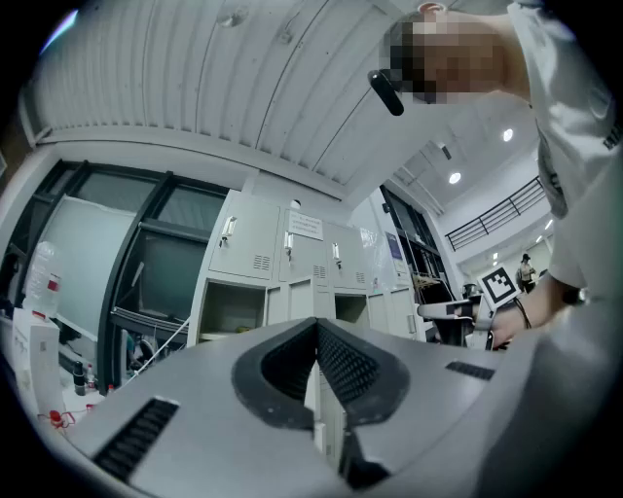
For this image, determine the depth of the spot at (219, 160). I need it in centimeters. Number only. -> 123.3
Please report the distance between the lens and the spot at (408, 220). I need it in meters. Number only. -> 4.160
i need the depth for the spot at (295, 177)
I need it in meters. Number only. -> 1.579
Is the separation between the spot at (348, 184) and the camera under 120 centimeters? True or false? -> False
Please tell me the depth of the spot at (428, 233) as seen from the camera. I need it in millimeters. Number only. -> 4599
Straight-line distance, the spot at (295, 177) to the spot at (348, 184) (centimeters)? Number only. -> 71.9
